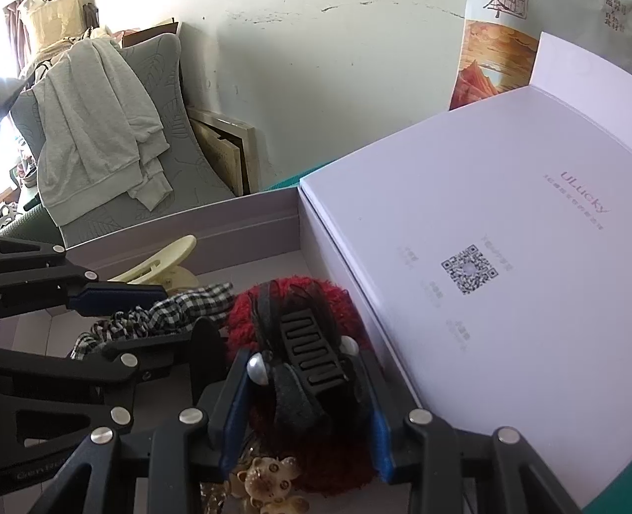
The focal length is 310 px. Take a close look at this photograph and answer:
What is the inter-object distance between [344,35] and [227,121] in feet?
1.44

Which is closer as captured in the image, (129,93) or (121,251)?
(121,251)

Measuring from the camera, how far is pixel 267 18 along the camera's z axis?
16.85 inches

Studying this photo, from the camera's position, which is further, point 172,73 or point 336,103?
point 172,73

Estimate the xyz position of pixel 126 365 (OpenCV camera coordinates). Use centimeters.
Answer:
(-7.3, 4.1, 9.6)

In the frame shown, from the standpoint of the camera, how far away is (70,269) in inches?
4.77

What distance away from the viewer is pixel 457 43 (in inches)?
9.89

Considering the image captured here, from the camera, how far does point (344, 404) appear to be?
0.09 m

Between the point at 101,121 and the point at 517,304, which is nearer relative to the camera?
the point at 517,304

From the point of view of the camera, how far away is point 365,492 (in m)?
0.14

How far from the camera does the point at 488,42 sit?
0.20 m

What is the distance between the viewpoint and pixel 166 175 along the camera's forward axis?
658 millimetres

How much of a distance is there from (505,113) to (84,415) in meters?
0.27

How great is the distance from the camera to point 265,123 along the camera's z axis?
0.62 meters

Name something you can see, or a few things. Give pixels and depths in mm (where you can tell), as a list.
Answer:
- bear-shaped clip (274, 491): 85 mm
- red fuzzy scrunchie (331, 456)

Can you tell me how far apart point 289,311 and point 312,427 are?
0.05m

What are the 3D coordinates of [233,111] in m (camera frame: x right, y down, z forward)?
(-0.199, -0.363, 0.679)

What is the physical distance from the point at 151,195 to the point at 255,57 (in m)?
0.39
